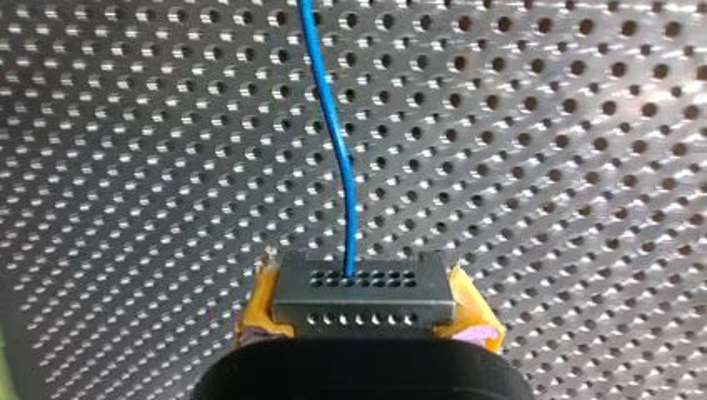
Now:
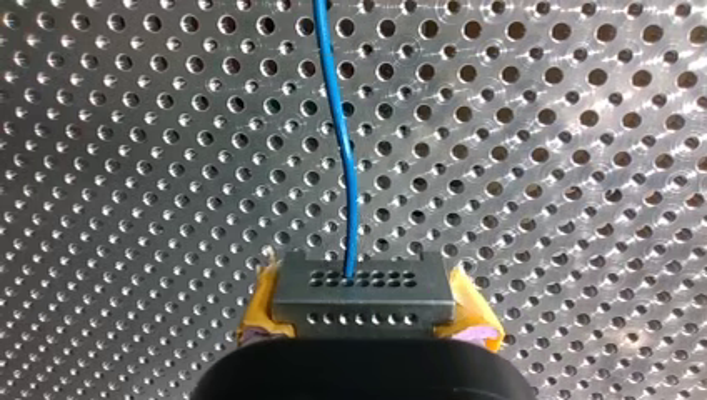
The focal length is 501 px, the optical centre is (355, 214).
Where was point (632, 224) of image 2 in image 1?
[636, 240]
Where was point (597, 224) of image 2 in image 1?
[604, 240]
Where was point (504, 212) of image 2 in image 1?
[518, 227]
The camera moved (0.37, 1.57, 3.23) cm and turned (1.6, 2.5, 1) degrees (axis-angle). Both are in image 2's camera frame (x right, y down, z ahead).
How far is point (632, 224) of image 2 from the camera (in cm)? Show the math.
Same point in image 1: (636, 240)
Lens distortion: small
With the camera's turn undone = (636, 240) rotated by (-1.6, -2.5, -1) degrees = (609, 249)
Parallax in y = 249 - 224 = 25 px
Pixels from centre = 249 - 214 = 35 px
Depth = (focal length * move down - pixels from centre * move ahead) / parallax = (501 * 1.57 - 35 * 3.23) / 25 = (786.57 - 113.05) / 25 = 673.52 / 25 = 26.9 cm
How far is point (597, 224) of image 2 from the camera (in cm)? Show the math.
Same point in image 1: (604, 240)
Lens distortion: small
With the camera's turn undone = (604, 240) rotated by (-1.6, -2.5, -1) degrees = (578, 249)
Parallax in y = 249 - 224 = 25 px
Pixels from centre = 249 - 214 = 35 px
Depth = (focal length * move down - pixels from centre * move ahead) / parallax = (501 * 1.57 - 35 * 3.23) / 25 = (786.57 - 113.05) / 25 = 673.52 / 25 = 26.9 cm
